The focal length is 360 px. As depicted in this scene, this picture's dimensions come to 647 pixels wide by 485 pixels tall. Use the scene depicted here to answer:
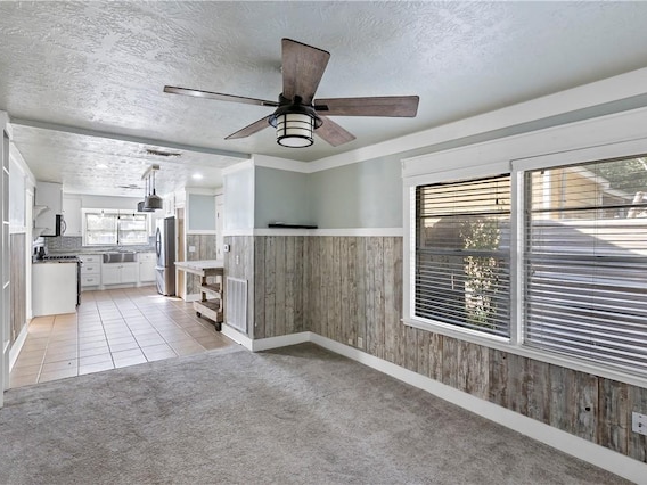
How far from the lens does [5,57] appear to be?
2.10 meters

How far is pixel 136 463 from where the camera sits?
2.33 meters

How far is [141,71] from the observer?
224cm

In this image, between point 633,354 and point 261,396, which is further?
point 261,396

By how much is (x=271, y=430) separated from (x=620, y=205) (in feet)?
9.26

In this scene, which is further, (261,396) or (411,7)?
(261,396)

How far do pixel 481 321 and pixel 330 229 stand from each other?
2.16 m

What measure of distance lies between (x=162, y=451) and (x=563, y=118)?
356 centimetres

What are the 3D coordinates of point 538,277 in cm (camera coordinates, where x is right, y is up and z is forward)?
(158, -25, 262)

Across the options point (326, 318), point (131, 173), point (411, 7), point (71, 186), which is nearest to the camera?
point (411, 7)

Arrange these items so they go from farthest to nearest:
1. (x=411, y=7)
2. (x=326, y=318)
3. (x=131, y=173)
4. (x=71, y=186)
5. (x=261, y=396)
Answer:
1. (x=71, y=186)
2. (x=131, y=173)
3. (x=326, y=318)
4. (x=261, y=396)
5. (x=411, y=7)

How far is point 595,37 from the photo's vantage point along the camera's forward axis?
1.78m

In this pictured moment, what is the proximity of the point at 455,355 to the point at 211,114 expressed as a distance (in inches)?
116

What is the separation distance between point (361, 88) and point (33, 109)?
105 inches

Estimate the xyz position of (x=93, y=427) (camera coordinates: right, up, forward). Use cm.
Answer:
(-173, -139, 275)

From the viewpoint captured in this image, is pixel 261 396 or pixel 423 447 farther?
pixel 261 396

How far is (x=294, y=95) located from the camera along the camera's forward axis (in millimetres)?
1845

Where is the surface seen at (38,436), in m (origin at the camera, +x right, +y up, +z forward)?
(-2.04, -1.39, 2.62)

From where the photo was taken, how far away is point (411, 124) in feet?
10.5

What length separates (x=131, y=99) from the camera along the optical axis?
2704 millimetres

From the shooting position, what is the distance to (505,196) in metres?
2.83

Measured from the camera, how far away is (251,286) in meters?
4.56

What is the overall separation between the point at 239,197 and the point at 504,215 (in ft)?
10.9
